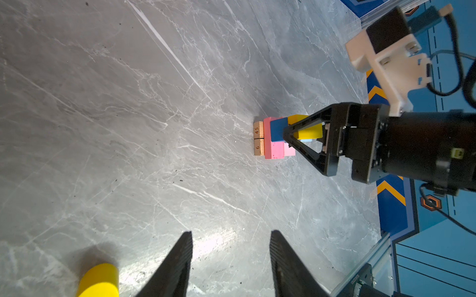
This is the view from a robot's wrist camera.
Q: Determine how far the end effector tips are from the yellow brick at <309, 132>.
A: 170 millimetres
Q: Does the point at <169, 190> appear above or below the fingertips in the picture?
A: above
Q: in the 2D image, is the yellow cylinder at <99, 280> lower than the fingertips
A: yes
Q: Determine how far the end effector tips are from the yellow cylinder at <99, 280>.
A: 126 millimetres
